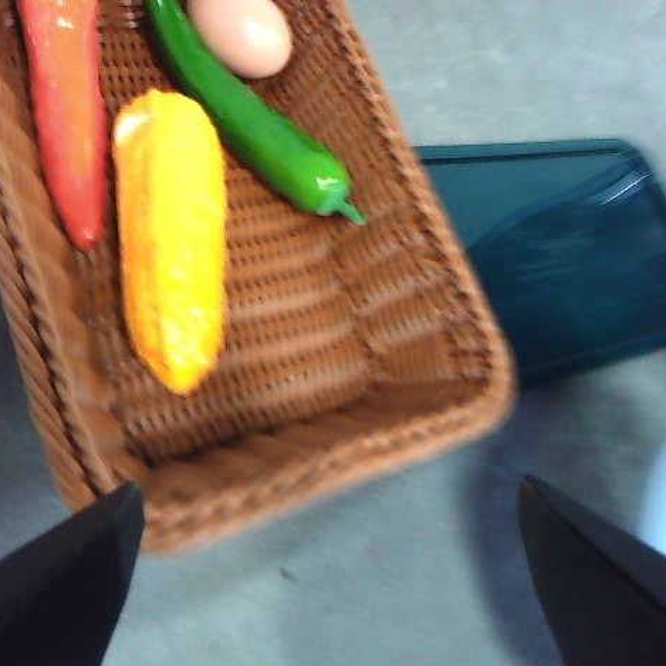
> Please check if the fingers are aligned to the brown wicker basket @ column 365, row 358 within 3.5 cm. True or false?
False
